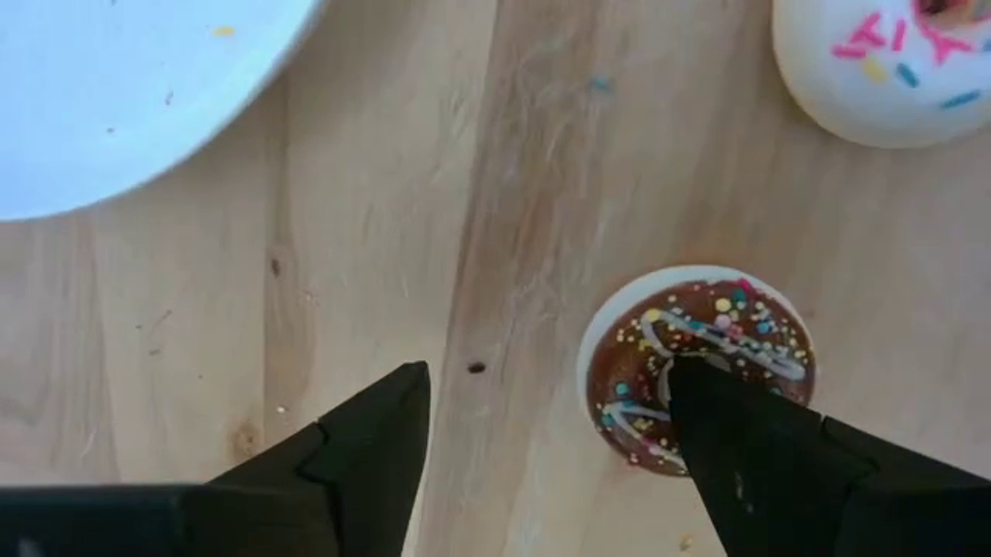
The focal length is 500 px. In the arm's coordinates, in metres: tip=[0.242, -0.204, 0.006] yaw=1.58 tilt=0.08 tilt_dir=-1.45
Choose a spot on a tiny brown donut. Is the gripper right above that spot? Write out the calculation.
Tiny brown donut: pixel (632, 365)
Spot straight below the gripper: (545, 328)
Error right in the picture ≈ 0.019 m
Error up in the picture ≈ 0.000 m
Picture right, in the arm's axes = (cos(yaw), sin(yaw)) = (cos(1.58), sin(1.58)) = (-0.009, 1.000)
Picture up, in the arm's axes = (-sin(yaw), cos(yaw)) = (-1.000, -0.009)
Move = error right × picture right + error up × picture up = 0.019 × (-0.009, 1.000) + 0.000 × (-1.000, -0.009) = (0.000, 0.019) m
Goal = tip + move = (0.242, -0.204) + (0.000, 0.019) = (0.242, -0.185) m
Distance to move = √(0.000² + 0.019²) = 0.019 m
Lined up (within 0.02 m)? 0.019 < 0.02, so yes
